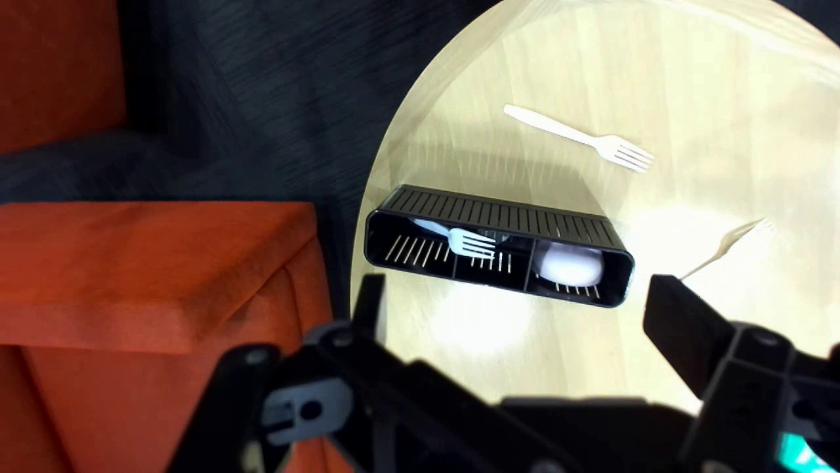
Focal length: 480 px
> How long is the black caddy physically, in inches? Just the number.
10.2
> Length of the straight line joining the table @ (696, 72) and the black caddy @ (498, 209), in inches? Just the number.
9.1
